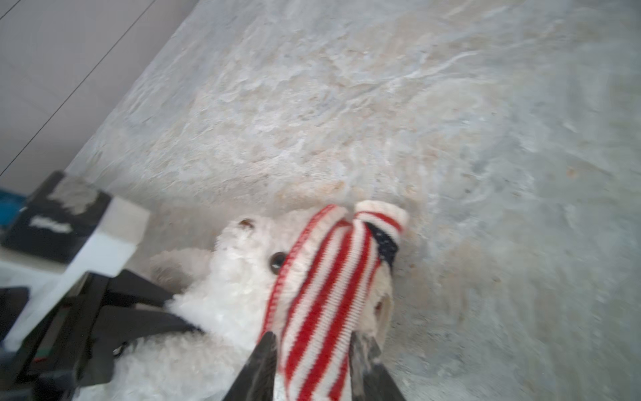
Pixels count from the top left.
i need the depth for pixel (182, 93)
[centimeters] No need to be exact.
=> approx. 45 cm
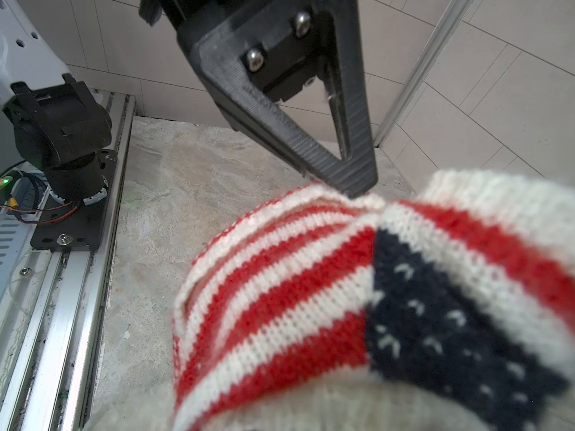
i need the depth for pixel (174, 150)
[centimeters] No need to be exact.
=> approx. 51 cm
